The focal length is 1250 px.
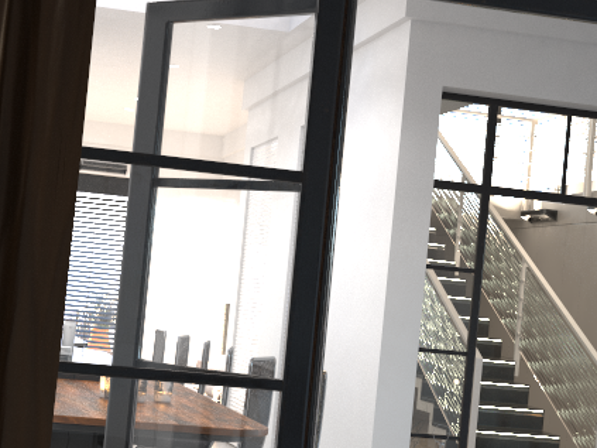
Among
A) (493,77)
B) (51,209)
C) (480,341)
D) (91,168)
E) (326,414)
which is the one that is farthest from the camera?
(480,341)

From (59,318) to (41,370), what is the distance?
0.11m

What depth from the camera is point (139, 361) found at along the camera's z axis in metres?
2.98

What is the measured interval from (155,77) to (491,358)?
8.12 m

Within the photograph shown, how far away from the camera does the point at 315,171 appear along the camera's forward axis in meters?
3.10

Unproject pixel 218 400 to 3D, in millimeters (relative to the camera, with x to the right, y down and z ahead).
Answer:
(-195, 429, 3025)

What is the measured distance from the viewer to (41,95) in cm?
257

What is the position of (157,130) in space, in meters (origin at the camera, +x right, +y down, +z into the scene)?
(-0.34, -0.22, 3.01)

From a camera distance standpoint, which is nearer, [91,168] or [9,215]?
[9,215]

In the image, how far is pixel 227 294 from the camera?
3043 mm

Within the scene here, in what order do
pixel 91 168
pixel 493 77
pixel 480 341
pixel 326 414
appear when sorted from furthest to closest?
pixel 480 341 → pixel 326 414 → pixel 493 77 → pixel 91 168

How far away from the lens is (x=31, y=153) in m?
2.56

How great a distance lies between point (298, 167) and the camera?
310cm

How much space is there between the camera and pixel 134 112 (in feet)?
9.84

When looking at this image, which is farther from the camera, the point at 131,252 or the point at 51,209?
the point at 131,252

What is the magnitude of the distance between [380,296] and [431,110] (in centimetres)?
115

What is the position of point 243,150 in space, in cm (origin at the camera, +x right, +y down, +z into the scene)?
(-14, -18, 307)

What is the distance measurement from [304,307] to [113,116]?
657mm

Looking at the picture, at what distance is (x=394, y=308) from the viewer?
24.8ft

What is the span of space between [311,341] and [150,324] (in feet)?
1.31

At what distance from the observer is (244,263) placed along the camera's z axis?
3.06 m

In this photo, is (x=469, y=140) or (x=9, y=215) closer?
(x=9, y=215)

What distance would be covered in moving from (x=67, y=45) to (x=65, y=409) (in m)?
0.88
